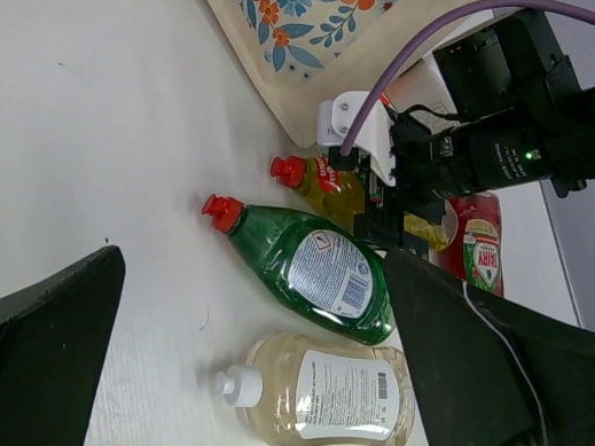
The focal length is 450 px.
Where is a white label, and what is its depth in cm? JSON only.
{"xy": [346, 394], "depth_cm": 36.9}
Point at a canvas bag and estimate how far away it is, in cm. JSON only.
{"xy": [315, 10], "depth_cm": 38.9}
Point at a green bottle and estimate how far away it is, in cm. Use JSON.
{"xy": [319, 270], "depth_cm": 39.1}
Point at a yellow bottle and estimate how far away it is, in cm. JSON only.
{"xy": [308, 394], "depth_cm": 35.1}
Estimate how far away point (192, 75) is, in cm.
42.3
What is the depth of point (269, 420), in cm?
33.8
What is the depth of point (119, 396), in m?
0.325
